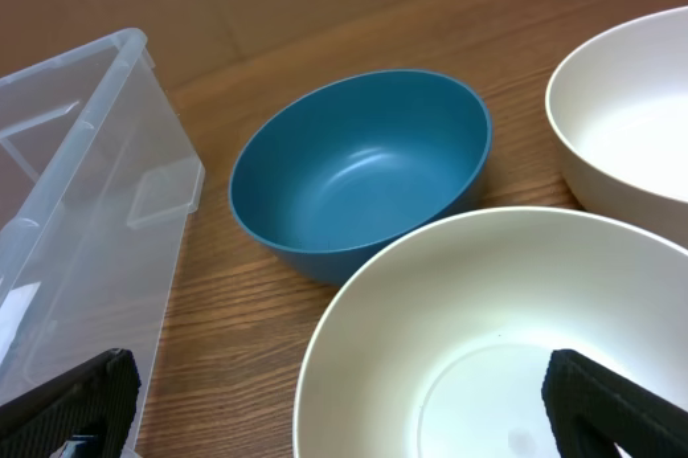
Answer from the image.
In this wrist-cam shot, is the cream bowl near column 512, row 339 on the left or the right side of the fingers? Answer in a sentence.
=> Pretty sure it's right.
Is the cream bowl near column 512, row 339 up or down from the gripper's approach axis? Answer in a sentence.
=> It's down in the gripper's frame.
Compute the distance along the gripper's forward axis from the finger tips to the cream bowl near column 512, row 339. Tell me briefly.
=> Approximately 0.098 metres.
